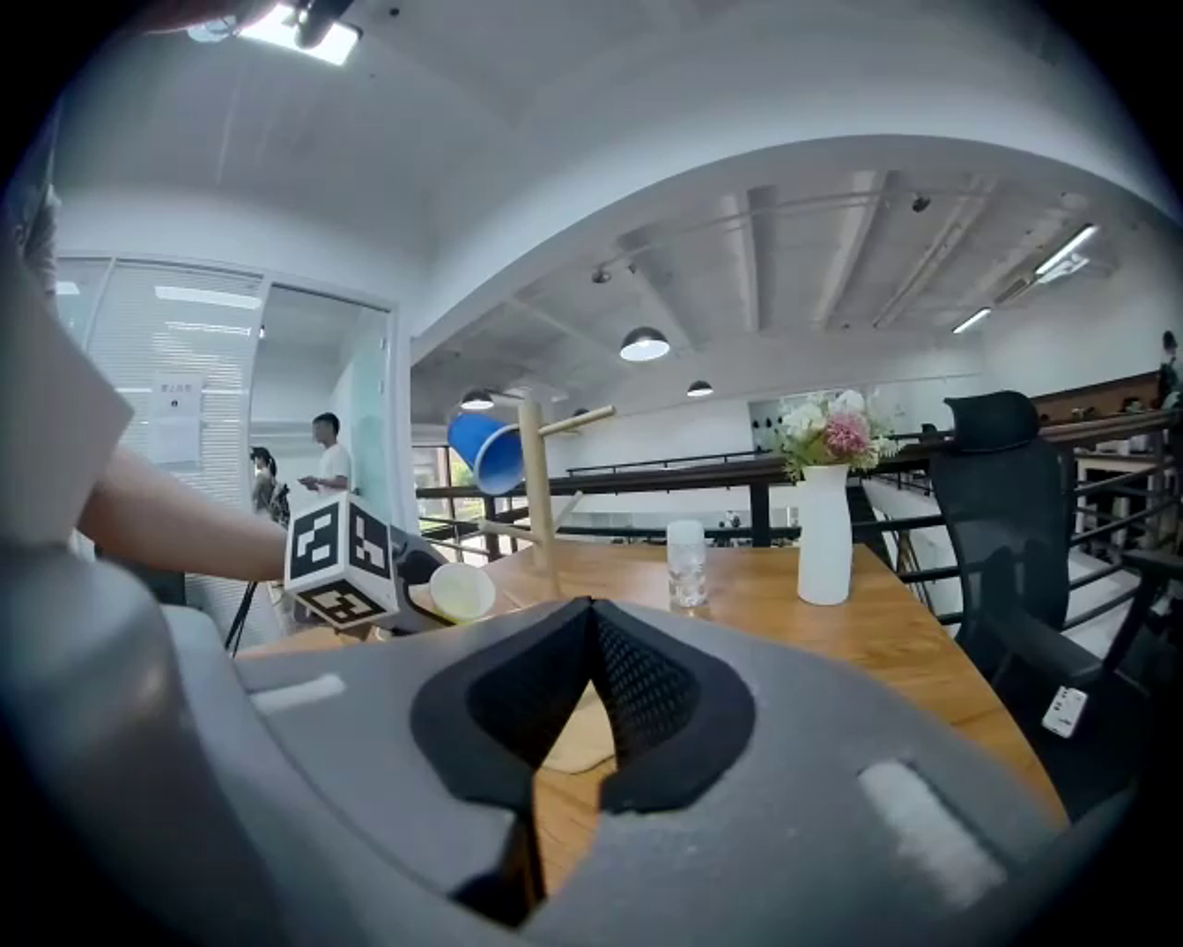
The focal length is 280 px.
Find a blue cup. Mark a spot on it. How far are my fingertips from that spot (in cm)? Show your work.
Where the fingertips would meet: pixel (577, 592), depth ≈ 10.7 cm
Blue cup: pixel (490, 444), depth ≈ 23.0 cm
Ahead = object depth − fingertip depth = 23.0 − 10.7 = 12.3 cm
Right of the fingertips ≈ -8.2 cm
Down from the fingertips ≈ -6.8 cm
Total distance = √(ahead² + right² + down²) = √(12.3² + (-8.2)² + (-6.8)²) = 16.3 cm
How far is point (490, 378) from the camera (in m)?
5.08
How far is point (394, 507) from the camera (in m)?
1.59
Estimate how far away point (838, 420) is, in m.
0.33
